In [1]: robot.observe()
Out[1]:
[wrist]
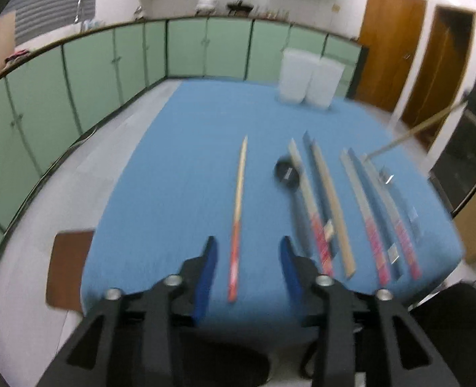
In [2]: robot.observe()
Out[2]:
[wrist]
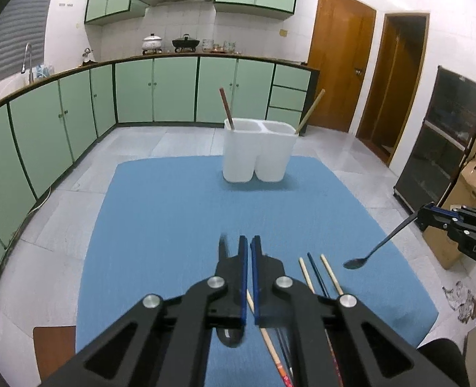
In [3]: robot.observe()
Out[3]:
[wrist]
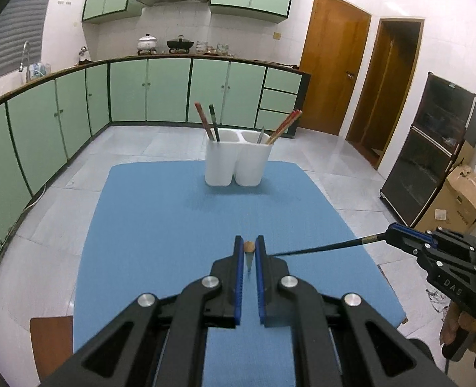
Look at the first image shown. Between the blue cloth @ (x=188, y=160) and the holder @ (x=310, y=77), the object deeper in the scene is the holder.
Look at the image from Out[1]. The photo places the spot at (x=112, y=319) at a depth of 5.2 centimetres.
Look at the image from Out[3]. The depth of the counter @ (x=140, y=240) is 33.7 centimetres.
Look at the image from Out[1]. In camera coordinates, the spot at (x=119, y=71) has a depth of 123.4 centimetres.
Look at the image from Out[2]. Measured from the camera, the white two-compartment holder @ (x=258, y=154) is 42.0 centimetres away.
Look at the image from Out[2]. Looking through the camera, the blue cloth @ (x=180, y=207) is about 36.8 centimetres away.
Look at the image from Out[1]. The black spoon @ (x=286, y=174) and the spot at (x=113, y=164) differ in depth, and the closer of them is the black spoon @ (x=286, y=174).
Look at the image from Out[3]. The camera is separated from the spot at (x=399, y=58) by 174.5 centimetres.
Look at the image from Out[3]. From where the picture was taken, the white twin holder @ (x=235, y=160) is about 47.0 centimetres away.
